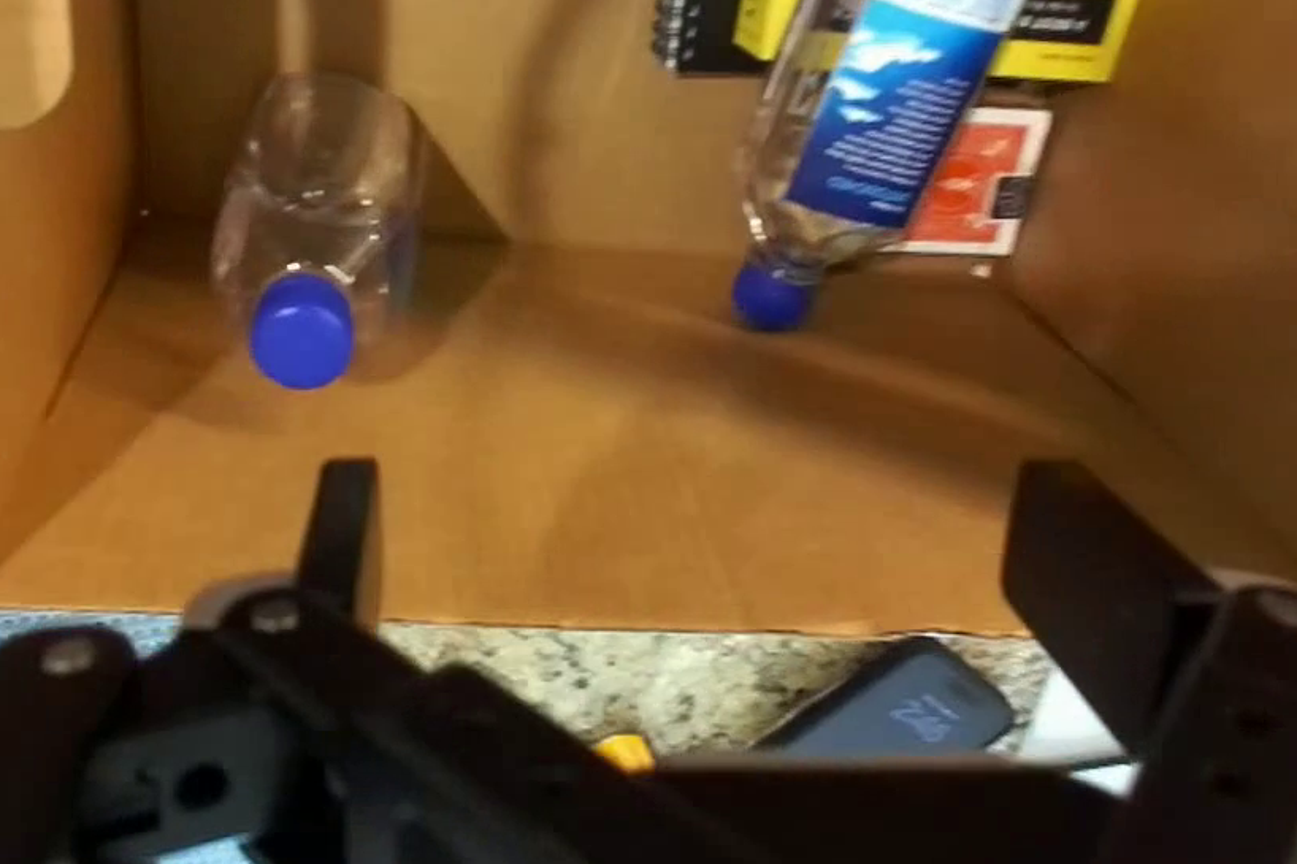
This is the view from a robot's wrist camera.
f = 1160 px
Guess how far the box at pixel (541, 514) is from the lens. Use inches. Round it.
13
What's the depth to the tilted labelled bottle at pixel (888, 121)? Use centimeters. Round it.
39
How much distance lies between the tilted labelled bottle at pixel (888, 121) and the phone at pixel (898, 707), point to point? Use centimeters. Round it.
26
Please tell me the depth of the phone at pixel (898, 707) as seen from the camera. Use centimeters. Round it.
51
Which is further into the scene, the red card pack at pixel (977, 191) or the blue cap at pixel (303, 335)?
red card pack
